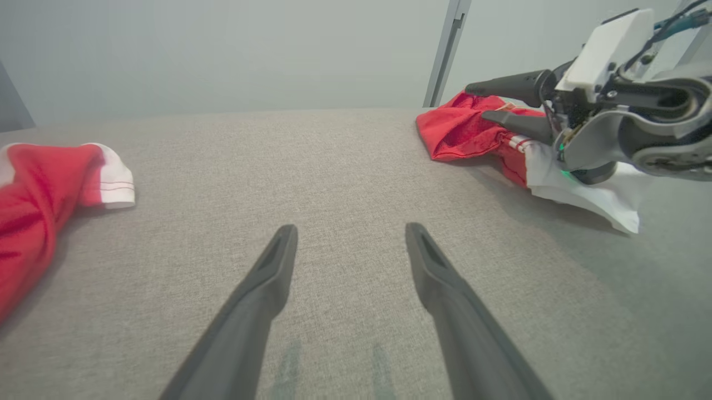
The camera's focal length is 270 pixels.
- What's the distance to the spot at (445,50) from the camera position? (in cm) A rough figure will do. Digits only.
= 75
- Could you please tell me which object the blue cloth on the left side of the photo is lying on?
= The cloth on the left is actually red and white rather than blue, and it is lying on a greyish-beige surface.
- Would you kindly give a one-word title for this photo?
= Robotics
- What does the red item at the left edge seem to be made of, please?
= Fabric
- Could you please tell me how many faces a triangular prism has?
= Five faces
